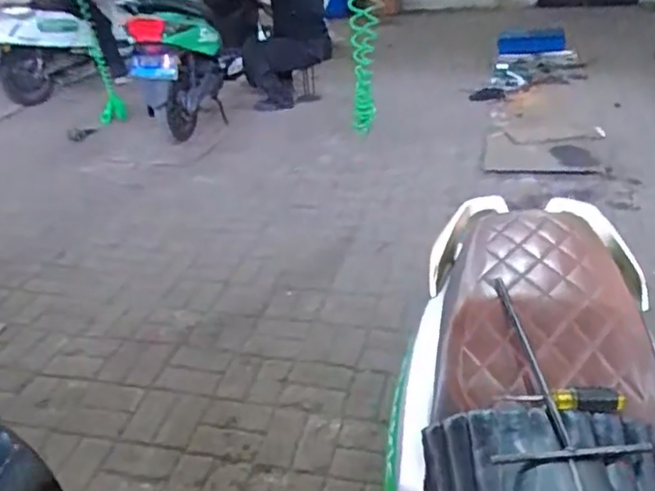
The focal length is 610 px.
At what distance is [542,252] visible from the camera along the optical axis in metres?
1.002

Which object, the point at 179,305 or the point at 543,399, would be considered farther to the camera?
the point at 179,305

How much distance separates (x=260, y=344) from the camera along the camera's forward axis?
2140mm

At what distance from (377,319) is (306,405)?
19.54 inches

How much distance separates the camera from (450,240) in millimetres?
1151

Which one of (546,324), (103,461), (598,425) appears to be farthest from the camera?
(103,461)

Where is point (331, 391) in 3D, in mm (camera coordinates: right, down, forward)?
(14, 460, 1911)

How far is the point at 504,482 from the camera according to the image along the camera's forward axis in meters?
0.696

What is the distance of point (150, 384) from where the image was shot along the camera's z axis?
76.22 inches

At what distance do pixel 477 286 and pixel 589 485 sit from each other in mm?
357

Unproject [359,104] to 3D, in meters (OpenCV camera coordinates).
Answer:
(0.133, -0.579, 2.487)

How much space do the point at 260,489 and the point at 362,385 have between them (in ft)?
1.582

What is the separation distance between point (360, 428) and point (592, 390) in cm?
112.4

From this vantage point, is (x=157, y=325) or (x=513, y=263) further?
(x=157, y=325)

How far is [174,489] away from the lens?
1.635 meters

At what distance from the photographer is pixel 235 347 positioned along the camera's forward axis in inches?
85.19

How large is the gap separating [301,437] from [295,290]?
26.88 inches

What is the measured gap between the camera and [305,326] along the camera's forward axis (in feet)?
7.216

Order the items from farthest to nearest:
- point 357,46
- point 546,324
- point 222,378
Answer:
1. point 357,46
2. point 222,378
3. point 546,324

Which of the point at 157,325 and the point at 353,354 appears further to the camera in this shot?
the point at 157,325

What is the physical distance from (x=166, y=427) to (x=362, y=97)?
1.427 meters

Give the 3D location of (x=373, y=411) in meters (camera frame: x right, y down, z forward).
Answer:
(0.141, 0.509, 1.866)

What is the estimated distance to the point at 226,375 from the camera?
75.89 inches
